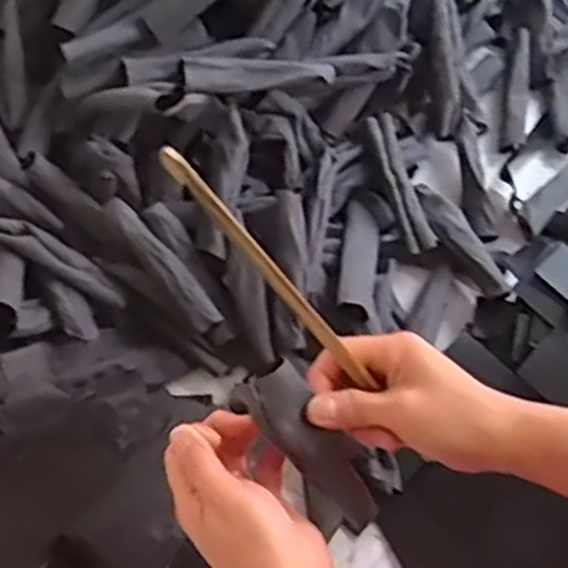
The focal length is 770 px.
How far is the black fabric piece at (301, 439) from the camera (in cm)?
49.8
